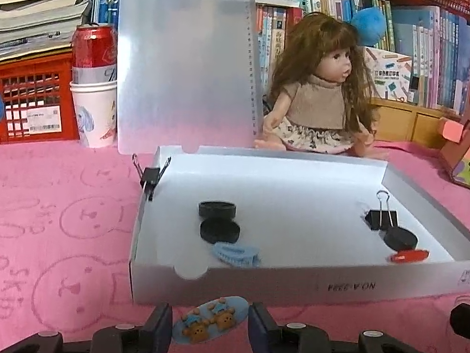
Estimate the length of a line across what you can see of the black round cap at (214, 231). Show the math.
Physical size ~ 3.4 cm
Endpoints: (200, 231), (239, 231)
Size in pixels = 239 - 200 = 39 px
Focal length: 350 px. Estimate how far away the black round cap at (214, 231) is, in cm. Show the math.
Depth = focal length * physical size / size in pixels = 350 * 3.4 / 39 = 30.5 cm
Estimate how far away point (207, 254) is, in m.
0.28
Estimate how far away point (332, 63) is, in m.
0.47
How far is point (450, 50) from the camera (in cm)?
58.7
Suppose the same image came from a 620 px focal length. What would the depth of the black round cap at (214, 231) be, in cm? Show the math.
Depth = focal length * physical size / size in pixels = 620 * 3.4 / 39 = 54.1 cm
